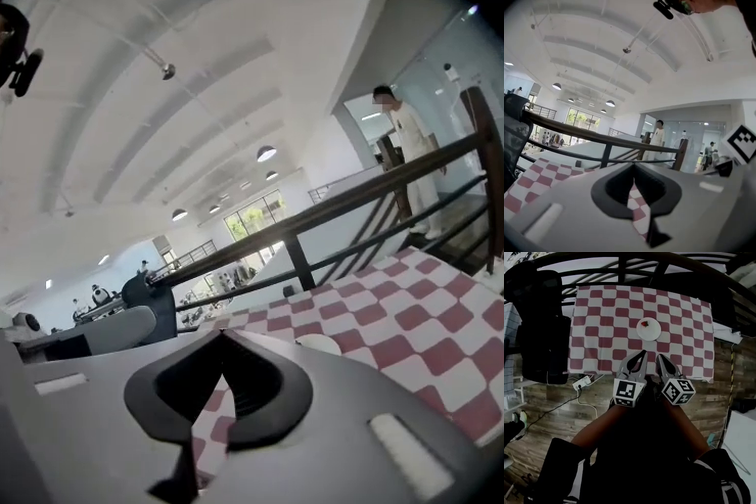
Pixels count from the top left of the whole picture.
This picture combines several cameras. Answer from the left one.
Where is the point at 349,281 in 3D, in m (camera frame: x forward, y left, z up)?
(0.534, -0.359, -0.107)

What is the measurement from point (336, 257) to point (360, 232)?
1.670 m

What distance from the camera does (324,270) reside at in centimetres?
214.0

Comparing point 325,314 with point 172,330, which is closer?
point 325,314

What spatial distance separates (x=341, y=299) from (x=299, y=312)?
149mm

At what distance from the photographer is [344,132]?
229.8 cm

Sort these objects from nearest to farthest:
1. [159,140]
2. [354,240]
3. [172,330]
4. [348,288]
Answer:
1. [348,288]
2. [172,330]
3. [354,240]
4. [159,140]

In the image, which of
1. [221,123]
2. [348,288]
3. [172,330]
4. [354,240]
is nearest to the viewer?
[348,288]

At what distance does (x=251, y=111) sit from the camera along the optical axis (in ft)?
9.887

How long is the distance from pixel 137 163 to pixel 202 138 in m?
1.708

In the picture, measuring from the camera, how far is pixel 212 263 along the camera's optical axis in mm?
712

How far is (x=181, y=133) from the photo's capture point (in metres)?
2.710

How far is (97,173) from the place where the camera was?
2115 mm

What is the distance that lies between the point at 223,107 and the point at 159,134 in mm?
1497

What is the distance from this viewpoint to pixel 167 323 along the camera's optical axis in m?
0.628

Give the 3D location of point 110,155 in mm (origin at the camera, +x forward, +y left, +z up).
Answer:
(2022, 2815, 2022)

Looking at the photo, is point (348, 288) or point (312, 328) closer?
point (312, 328)

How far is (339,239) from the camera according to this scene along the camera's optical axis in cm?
194.6

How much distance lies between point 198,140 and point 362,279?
4330mm

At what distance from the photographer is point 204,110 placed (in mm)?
2461

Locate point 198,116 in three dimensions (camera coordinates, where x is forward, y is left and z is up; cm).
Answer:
(252.2, 103.4, 290.5)

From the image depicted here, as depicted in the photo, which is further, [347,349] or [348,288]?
[348,288]

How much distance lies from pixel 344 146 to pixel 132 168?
4.720 metres
